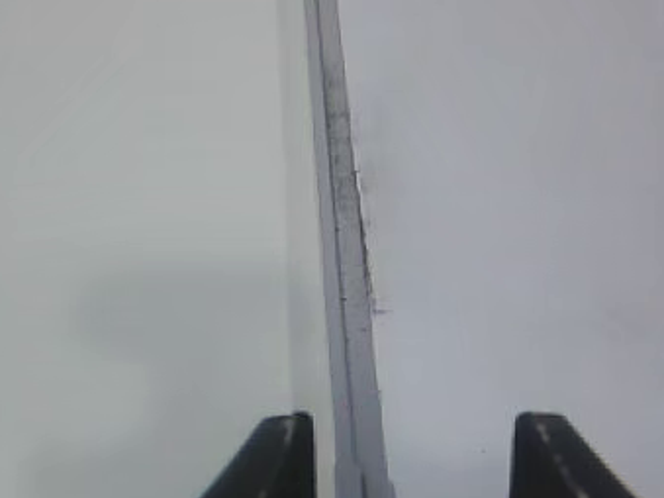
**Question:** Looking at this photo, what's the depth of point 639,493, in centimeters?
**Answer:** 32.3cm.

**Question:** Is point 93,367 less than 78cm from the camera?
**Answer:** Yep.

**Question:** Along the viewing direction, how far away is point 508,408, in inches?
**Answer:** 13.7in.

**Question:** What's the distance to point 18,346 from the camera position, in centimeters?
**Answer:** 39.9cm.

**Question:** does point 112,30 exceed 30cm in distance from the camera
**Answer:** Yep.

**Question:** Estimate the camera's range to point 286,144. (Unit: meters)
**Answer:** 0.457m.

